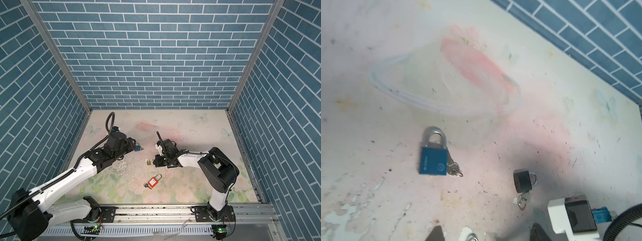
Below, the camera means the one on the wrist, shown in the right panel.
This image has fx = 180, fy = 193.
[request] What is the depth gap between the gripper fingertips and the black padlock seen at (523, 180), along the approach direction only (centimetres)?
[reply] Approximately 18.4 cm.
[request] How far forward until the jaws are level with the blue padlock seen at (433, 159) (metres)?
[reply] Looks like 0.147 m.
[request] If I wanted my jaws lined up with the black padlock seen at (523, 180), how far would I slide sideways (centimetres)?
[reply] Looks like 7.0 cm right.
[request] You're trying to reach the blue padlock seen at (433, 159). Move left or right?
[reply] I'm going with left.
